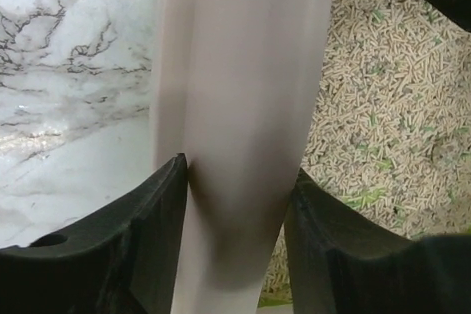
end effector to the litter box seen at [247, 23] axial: 5 mm
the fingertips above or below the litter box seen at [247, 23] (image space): below
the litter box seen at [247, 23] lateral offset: 6 mm right
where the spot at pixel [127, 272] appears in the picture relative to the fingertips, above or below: below
